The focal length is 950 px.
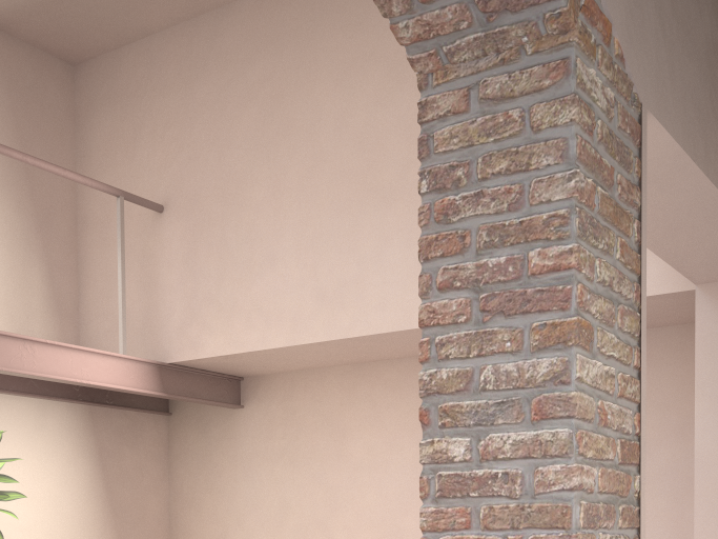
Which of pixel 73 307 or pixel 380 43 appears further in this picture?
pixel 73 307

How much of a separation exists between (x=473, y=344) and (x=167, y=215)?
440 centimetres

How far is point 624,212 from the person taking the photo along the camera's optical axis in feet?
7.85

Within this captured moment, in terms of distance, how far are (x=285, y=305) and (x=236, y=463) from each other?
1.47 metres

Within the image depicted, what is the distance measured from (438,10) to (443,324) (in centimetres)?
66

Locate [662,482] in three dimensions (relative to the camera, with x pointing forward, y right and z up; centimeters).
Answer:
(482, 158, -106)

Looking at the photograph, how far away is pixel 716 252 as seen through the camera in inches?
148

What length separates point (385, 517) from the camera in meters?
5.75

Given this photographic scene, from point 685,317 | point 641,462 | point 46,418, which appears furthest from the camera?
point 46,418

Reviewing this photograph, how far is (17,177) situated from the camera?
653 cm

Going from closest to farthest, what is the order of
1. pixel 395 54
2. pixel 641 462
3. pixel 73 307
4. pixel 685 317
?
pixel 641 462, pixel 685 317, pixel 395 54, pixel 73 307

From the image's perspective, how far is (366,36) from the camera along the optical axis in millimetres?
5681

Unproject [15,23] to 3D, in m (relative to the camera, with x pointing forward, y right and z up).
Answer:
(6.61, -2.06, 1.39)

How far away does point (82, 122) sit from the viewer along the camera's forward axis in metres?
6.97

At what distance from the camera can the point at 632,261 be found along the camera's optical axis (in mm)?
2406

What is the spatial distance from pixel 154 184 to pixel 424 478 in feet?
15.1

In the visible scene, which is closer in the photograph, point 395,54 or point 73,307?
point 395,54

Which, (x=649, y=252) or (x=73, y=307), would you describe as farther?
(x=73, y=307)

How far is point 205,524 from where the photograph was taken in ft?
21.6

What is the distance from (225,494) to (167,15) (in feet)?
9.64

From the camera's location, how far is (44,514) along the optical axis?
5.99 metres

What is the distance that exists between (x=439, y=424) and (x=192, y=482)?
487 centimetres

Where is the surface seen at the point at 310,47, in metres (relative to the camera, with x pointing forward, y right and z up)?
(5.90, -0.26, 1.16)
